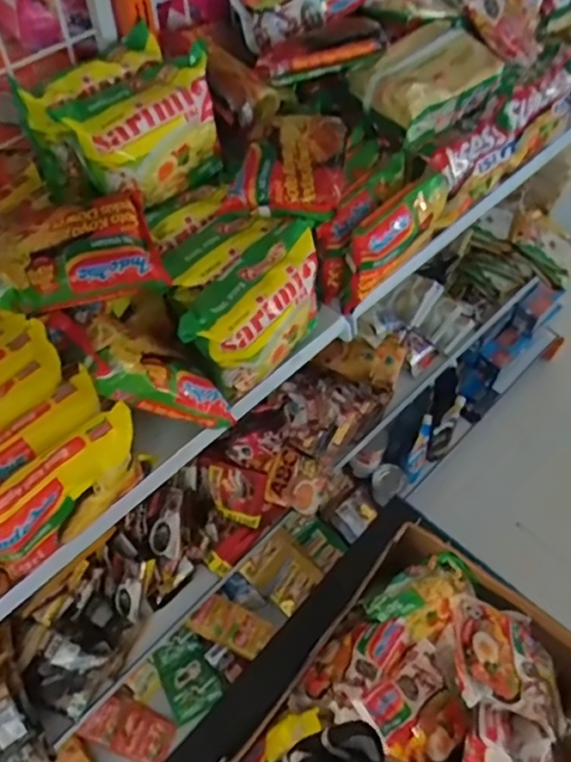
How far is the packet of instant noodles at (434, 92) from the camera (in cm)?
61.4
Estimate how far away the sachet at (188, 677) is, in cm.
109.8
